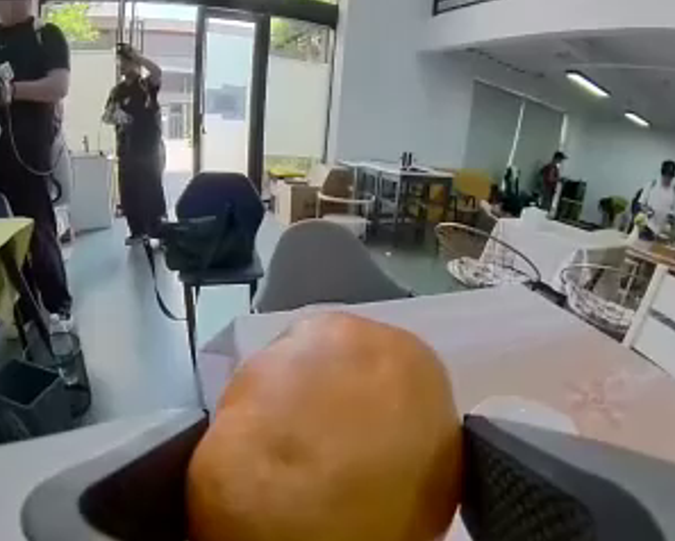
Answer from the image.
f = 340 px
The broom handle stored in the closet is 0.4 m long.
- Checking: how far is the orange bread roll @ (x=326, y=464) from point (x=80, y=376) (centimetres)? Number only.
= 155
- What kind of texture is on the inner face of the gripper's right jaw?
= A fine, dark textured grid
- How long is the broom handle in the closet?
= 0.4 m
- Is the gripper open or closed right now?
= It is partly open, with its jaws on either side of a round item.
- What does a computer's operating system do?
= It manages the hardware and lets other programs run.
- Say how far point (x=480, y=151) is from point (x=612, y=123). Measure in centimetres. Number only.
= 294
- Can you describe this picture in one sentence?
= A gripper holds a round, orange-brown item in front of a table with a pale cloth, in a bright room with chairs, glass doors and several people in the background.
